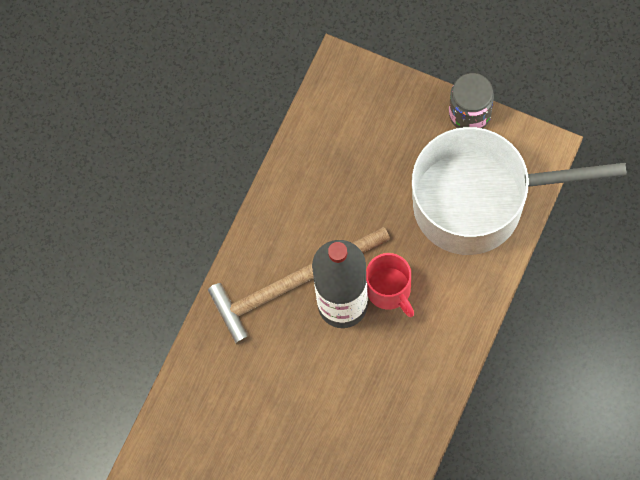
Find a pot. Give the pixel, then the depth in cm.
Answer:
[479, 189], 314.7 cm

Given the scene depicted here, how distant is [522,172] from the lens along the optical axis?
10.056 feet

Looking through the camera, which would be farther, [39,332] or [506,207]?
[39,332]

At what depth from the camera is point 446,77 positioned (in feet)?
12.988

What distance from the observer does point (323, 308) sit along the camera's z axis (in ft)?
9.858

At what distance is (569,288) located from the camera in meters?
3.797

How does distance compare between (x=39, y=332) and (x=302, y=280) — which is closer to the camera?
(x=302, y=280)

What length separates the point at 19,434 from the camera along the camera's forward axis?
12.286 ft

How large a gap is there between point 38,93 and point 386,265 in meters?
1.226

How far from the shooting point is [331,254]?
2.798 metres

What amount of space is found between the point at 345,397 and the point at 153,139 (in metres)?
1.106

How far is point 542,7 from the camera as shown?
4003mm

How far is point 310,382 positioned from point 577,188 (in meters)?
1.062

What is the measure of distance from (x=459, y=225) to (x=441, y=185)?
82 mm

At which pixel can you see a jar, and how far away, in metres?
(471, 101), 3.089 metres

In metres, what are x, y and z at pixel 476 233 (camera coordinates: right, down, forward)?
(0.277, -0.012, 3.122)

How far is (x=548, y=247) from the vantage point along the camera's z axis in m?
3.828

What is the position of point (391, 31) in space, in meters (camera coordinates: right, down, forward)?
(0.162, -0.473, 3.998)

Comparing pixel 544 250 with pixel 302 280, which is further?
pixel 544 250
